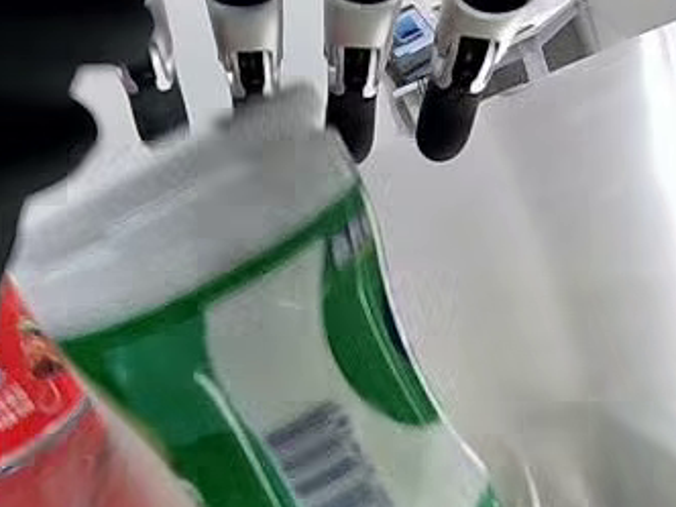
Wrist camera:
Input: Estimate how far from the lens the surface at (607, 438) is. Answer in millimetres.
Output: 181mm
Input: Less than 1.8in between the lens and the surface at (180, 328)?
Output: no
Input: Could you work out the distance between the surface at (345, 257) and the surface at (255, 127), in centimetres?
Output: 2.3cm
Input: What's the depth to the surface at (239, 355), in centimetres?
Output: 9.3cm
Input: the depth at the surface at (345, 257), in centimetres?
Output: 9.7cm
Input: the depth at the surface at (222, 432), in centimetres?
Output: 9.9cm
